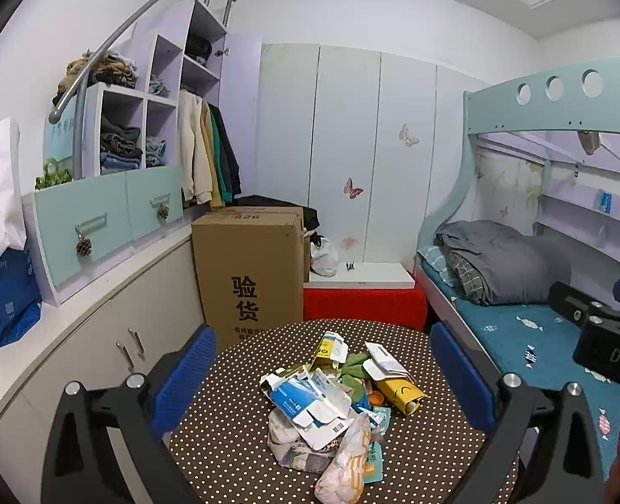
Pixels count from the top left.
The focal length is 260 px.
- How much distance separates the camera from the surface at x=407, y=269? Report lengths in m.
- About 1.776 m.
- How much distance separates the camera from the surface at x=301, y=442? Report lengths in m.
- About 0.286 m.
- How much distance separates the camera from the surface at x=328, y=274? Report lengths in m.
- About 1.540 m.
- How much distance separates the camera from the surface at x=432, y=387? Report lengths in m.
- About 0.383 m.
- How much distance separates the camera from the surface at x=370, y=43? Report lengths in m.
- About 1.263 m.
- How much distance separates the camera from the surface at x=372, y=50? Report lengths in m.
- About 1.278 m.
